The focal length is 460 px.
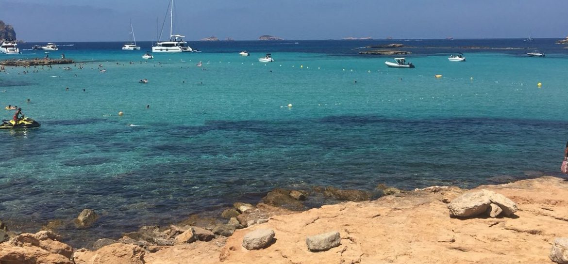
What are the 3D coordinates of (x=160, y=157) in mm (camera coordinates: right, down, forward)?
(-6842, 1403, 25297)

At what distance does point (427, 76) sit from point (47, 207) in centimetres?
6032

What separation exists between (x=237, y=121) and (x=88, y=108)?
15780mm

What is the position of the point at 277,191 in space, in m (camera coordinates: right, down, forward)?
(-0.28, 2.54, 19.52)

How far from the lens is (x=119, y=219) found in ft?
56.6

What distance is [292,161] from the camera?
24.5 meters

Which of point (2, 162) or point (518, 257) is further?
point (2, 162)

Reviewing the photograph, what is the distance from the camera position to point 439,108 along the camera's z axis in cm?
4050

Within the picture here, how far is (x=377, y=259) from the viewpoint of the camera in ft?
39.1

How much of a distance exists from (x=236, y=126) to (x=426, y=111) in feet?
55.4

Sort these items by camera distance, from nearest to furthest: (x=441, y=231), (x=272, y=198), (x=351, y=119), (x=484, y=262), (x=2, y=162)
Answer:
(x=484, y=262)
(x=441, y=231)
(x=272, y=198)
(x=2, y=162)
(x=351, y=119)

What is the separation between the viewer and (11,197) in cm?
1928

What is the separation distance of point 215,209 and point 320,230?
5.66 metres

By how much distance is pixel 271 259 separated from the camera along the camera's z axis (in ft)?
40.2

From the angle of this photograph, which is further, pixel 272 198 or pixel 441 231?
pixel 272 198

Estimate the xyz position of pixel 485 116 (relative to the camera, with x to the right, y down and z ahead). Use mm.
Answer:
(16166, -1206, 36469)

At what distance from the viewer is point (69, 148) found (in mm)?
27062

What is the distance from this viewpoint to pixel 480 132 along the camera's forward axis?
30906mm

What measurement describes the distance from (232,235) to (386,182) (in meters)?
9.10

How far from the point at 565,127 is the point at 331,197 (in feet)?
73.9

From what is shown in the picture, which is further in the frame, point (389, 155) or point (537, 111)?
point (537, 111)

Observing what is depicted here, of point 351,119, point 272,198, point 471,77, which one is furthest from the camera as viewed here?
point 471,77

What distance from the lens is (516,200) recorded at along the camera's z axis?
1667cm
